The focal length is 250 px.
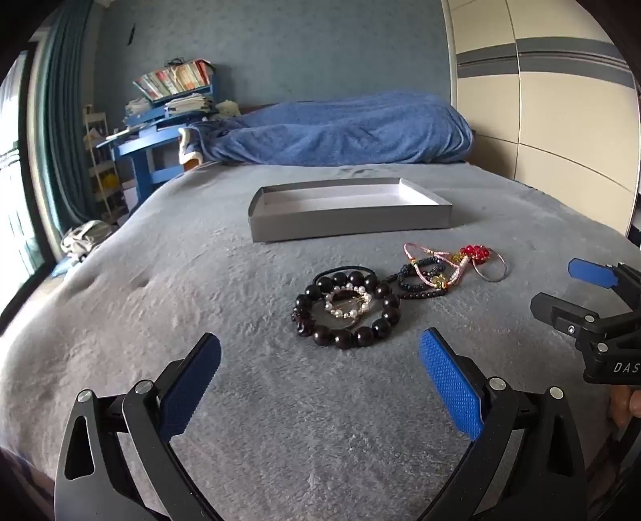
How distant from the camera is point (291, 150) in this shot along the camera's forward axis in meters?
0.980

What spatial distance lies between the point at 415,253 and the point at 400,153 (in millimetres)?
855

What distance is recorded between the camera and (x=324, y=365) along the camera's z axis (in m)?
0.154

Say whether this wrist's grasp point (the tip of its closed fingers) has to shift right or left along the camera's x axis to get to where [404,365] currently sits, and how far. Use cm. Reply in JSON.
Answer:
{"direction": "right", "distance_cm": 5.6}

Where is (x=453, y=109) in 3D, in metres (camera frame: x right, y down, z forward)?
(0.676, -0.793, 0.937)

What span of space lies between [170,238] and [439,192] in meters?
0.570

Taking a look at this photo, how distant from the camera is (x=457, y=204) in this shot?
0.444 meters

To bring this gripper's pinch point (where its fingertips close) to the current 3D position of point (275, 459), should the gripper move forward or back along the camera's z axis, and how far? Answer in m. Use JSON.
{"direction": "back", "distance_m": 0.034}

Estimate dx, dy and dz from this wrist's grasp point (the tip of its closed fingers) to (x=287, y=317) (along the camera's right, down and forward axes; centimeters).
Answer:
(-2.7, 0.8, 6.6)

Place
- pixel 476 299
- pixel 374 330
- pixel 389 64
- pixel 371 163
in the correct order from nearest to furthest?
pixel 374 330 → pixel 476 299 → pixel 371 163 → pixel 389 64

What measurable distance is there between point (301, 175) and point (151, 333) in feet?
2.075

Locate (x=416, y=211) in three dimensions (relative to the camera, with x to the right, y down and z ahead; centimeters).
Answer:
(13.1, -7.3, 31.6)

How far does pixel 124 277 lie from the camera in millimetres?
251

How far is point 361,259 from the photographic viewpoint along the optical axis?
269 mm

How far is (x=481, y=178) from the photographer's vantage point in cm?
72.6

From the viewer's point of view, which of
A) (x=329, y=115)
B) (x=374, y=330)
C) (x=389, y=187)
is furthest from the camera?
(x=329, y=115)

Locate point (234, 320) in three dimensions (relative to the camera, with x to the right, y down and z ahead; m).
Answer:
(-0.072, 0.046, 0.194)

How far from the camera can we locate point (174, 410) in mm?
61

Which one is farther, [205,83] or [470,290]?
[205,83]

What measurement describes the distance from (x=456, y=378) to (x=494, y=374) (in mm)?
94

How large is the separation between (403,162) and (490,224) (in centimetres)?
72.4

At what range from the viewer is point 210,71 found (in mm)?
1217

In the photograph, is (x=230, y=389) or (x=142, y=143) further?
(x=142, y=143)

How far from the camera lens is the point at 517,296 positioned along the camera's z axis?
0.625 ft

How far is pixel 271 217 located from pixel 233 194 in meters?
0.319

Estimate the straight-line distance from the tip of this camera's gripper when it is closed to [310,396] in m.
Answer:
0.045

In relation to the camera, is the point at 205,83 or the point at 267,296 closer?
the point at 267,296
